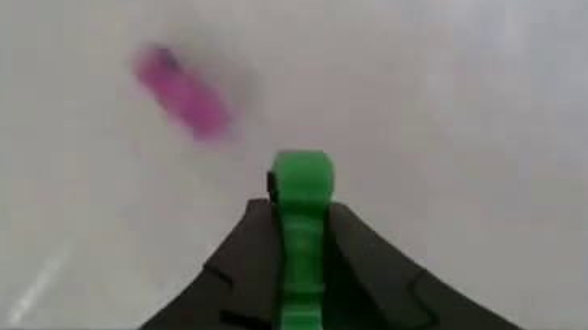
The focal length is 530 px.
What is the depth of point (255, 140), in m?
0.160
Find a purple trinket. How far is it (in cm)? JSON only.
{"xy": [181, 93], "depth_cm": 16.3}
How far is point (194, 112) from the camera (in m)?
0.163
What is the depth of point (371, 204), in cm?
15.7
